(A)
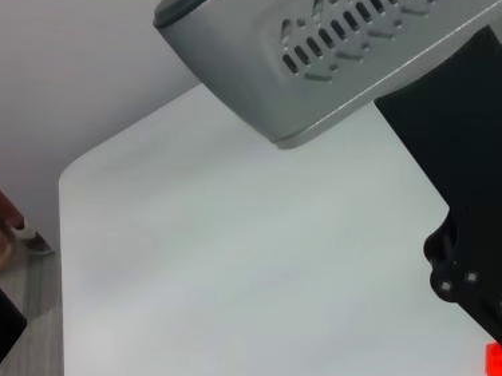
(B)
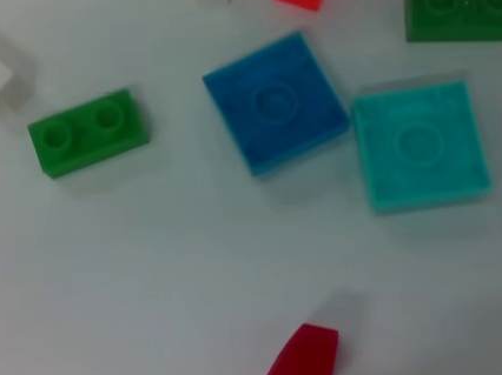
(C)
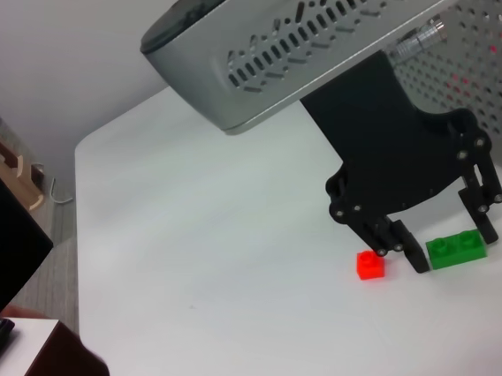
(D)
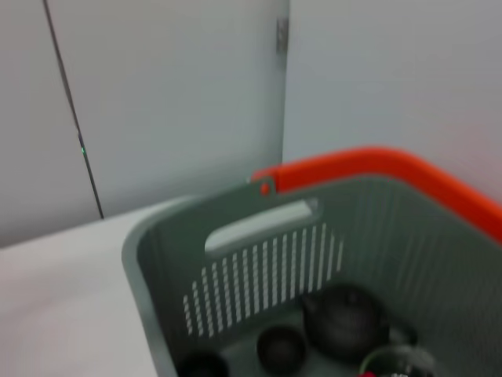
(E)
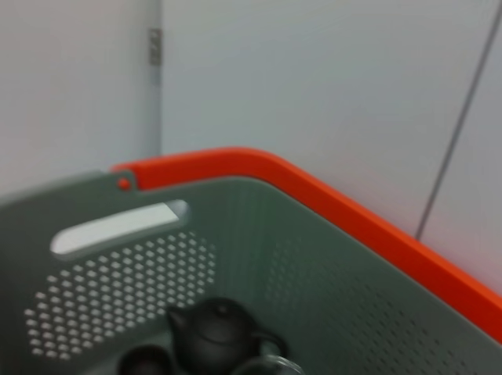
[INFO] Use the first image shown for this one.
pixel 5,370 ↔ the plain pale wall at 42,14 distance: 151.4 cm
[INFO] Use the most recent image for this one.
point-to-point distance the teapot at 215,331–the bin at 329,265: 12.0 cm
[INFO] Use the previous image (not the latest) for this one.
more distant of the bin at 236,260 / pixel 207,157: Pixel 207,157
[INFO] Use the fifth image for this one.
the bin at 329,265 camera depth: 38.6 cm
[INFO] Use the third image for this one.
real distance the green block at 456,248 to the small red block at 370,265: 5.1 cm
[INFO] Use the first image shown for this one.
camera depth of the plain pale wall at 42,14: 73.7 cm
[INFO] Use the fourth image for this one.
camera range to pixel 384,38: 45.1 cm
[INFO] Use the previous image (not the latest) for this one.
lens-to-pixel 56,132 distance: 55.8 cm
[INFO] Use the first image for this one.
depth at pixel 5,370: 206.0 cm
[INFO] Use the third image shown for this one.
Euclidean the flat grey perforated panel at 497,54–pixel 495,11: 2.8 cm
